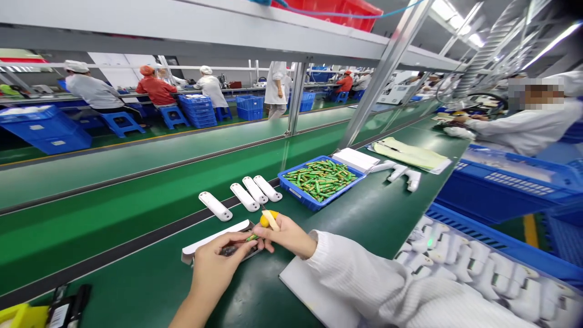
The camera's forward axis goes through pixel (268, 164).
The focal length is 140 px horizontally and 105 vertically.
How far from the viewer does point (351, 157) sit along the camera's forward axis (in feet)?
1.750

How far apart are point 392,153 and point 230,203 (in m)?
0.819

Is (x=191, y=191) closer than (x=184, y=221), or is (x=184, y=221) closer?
(x=184, y=221)

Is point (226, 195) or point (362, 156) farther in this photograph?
point (362, 156)

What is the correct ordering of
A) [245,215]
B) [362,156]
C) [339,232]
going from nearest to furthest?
[339,232], [245,215], [362,156]

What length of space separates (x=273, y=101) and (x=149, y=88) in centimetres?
193.7

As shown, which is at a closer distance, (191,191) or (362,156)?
(191,191)

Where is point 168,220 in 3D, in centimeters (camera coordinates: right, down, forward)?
(-28.2, 21.0, 40.2)

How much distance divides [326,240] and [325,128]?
2.747ft

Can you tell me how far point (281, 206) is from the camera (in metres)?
0.431

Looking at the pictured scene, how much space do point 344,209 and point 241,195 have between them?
0.320 metres

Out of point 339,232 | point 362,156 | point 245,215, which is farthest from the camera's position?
point 362,156

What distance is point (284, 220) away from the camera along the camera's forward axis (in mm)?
271

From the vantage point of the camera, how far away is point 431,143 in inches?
38.74

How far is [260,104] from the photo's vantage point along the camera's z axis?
3167mm

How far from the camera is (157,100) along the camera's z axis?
2.410 m

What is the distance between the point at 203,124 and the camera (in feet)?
9.381

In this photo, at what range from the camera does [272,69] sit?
200.9 cm

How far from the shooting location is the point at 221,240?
22.3 centimetres

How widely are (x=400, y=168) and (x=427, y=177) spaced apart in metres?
0.134

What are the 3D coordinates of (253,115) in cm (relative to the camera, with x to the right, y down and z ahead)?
(-34.1, -147.2, 322.0)

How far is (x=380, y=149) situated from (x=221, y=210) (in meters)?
0.844

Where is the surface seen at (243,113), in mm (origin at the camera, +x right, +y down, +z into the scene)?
(-567, -1498, 3193)
